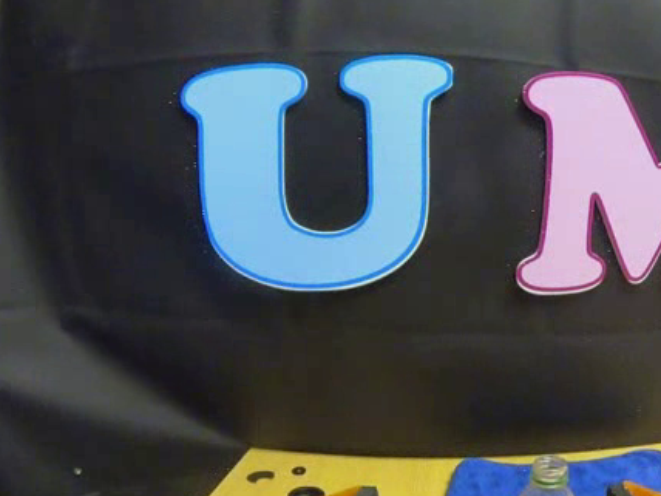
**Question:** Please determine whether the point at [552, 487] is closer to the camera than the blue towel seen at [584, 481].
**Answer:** yes

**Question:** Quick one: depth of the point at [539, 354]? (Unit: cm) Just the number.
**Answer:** 61.3

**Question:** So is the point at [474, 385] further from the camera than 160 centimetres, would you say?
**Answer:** no

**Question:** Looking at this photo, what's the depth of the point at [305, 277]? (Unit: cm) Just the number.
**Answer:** 63.1

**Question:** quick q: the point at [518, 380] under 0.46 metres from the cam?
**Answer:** no

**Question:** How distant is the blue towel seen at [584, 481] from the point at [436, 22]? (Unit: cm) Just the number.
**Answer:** 71.9

